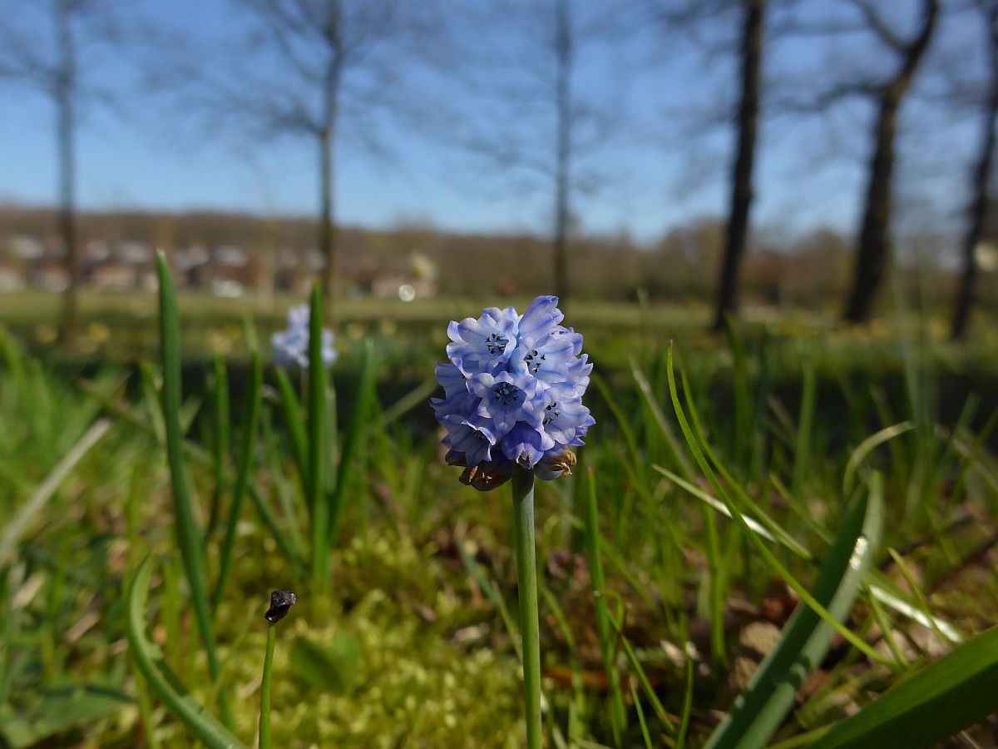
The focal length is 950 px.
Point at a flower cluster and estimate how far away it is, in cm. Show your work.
Pixel: (513, 394)
Edge pixels: (493, 486), (539, 296)
Apparent size = sqrt((539 - 493)^2 + (486 - 296)^2) = 195 px
Real size ≈ 3.1 cm
Distance from the camera = focal length * real size / apparent size = 950 * 3.1 / 195 = 15.1 cm
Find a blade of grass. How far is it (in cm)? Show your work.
Pixel: (180, 475)
Edge pixels: (155, 255), (228, 723)
Apparent size = sqrt((228 - 155)^2 + (723 - 255)^2) = 474 px
Real size ≈ 9.8 cm
Distance from the camera = focal length * real size / apparent size = 950 * 9.8 / 474 = 19.6 cm
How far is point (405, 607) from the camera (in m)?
0.26
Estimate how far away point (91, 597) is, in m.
0.26
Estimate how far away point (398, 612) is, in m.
0.26
